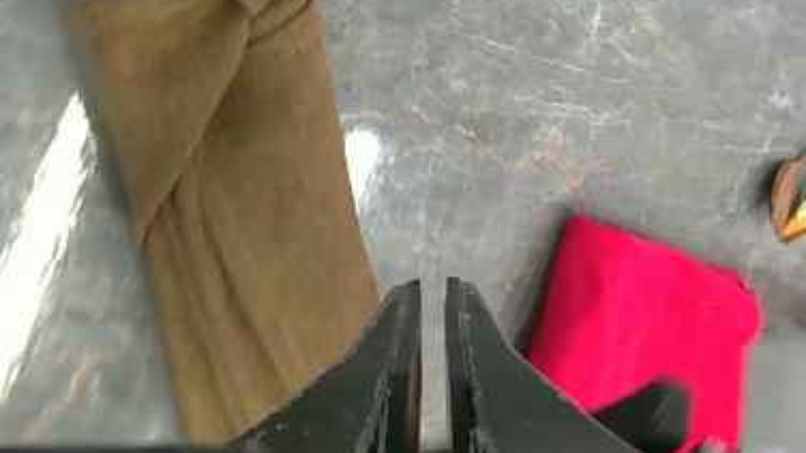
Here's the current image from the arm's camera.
The remaining forward travel before the fingers are even with the red cloth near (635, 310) is 15.1 centimeters.
The lateral shift required before the jaws line up with the red cloth is 10.3 centimeters to the right.
